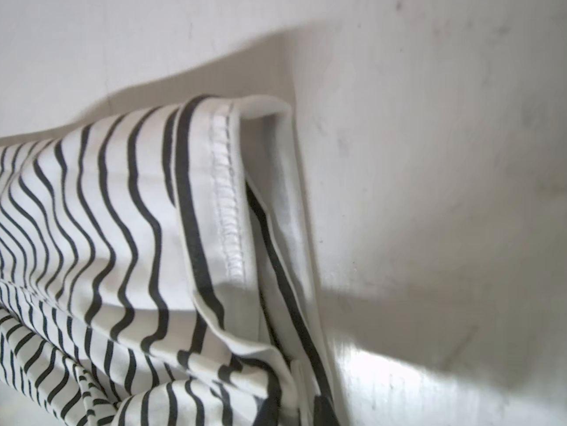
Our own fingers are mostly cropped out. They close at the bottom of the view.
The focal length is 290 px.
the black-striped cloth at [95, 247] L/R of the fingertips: left
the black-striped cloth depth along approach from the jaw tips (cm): 6.4
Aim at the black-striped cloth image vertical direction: up
